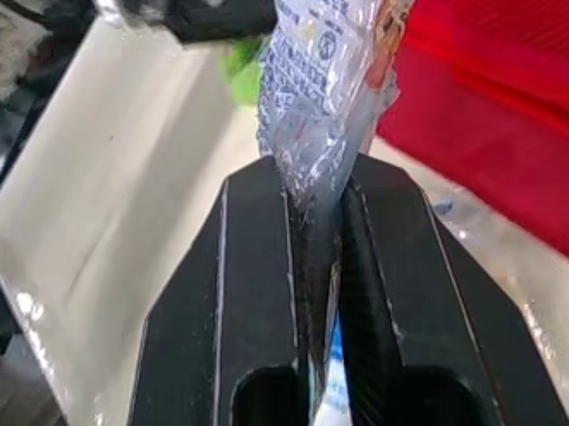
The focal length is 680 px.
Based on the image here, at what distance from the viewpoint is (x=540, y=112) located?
0.729 feet

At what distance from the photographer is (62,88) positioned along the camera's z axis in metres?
0.632

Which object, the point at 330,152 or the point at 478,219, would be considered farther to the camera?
the point at 478,219

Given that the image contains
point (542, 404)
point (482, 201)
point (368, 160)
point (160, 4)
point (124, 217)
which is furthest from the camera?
point (124, 217)

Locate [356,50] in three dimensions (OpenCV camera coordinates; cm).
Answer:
(0.9, -2.0, 8.0)

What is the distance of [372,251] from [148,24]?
11.13 inches

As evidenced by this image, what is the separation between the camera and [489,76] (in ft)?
0.790

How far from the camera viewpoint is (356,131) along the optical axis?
8.0 cm

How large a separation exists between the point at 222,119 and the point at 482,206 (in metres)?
0.186

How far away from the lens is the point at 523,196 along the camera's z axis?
0.221 metres

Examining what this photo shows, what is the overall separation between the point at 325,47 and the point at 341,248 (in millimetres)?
26

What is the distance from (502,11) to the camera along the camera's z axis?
247 mm

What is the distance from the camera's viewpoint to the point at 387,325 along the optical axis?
64 millimetres

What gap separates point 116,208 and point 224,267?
39.2cm

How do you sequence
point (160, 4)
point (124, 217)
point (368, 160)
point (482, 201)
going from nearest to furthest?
point (368, 160)
point (482, 201)
point (160, 4)
point (124, 217)

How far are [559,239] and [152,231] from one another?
0.248 m

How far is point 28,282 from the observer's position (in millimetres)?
509

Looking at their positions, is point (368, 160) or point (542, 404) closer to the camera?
point (542, 404)

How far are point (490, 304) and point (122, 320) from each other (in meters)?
0.341

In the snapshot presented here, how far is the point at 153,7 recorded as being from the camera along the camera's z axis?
314 mm

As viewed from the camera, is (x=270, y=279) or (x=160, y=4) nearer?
(x=270, y=279)

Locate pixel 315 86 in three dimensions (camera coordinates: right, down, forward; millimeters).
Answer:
(4, -16, 86)

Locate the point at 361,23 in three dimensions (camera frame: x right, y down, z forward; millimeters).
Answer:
(9, -23, 80)
